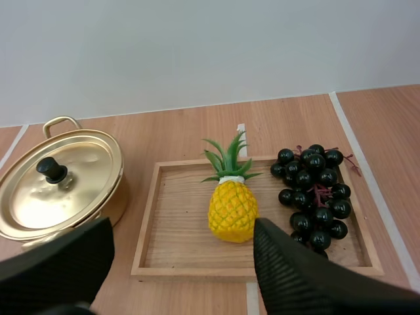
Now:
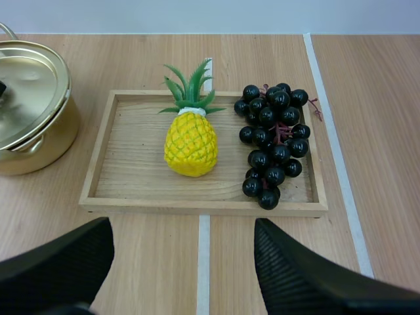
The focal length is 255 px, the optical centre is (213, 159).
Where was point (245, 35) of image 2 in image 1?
[273, 100]
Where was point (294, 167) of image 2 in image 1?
[339, 228]
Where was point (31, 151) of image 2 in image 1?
hidden
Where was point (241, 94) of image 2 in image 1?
[276, 158]
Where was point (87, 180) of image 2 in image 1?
[138, 250]
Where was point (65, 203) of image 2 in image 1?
[118, 273]
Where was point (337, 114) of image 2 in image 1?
[376, 168]
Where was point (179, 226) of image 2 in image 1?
[227, 295]
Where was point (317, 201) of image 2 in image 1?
[369, 264]
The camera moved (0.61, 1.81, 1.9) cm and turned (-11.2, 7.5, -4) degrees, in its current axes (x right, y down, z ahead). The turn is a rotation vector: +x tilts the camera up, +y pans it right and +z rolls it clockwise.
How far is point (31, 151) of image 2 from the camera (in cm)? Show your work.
In image 1: hidden, so can't triangulate
Estimated depth ≈ 25.8 cm
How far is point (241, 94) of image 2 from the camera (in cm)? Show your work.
In image 1: (276, 158)
Lens distortion: small
With the camera's turn undone = (276, 158) rotated by (11.2, -7.5, 4) degrees = (244, 111)
Disparity in y = 111 - 94 = 17 px
Pixels from centre = 111 - 159 = -48 px
Depth = (focal length × move down - pixels from centre × move ahead) / disparity = (255 × 1.81 - (-48) × 1.9) / 17 = (461.55 - (-91.2)) / 17 = 552.75 / 17 = 32.5 cm
